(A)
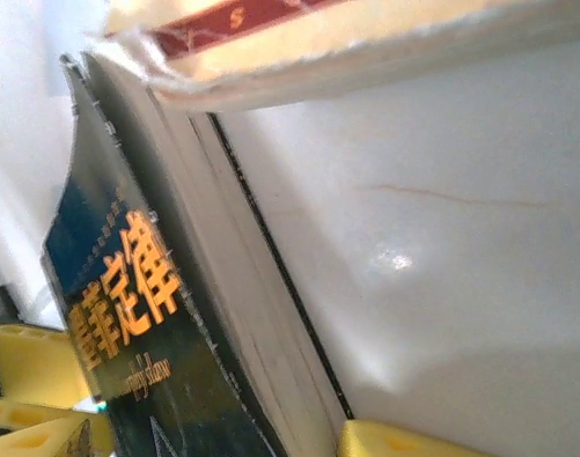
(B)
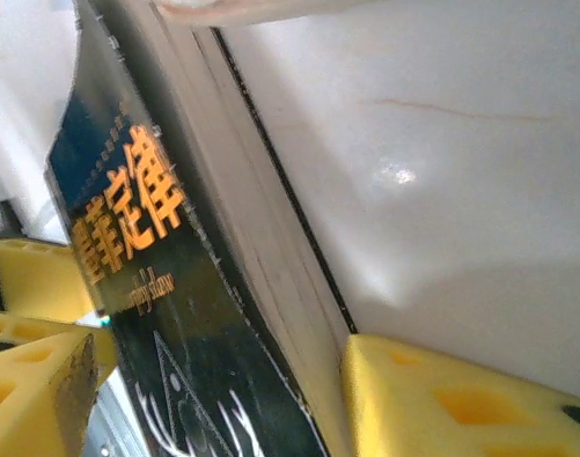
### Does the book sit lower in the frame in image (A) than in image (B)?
yes

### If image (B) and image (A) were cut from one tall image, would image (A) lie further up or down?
up

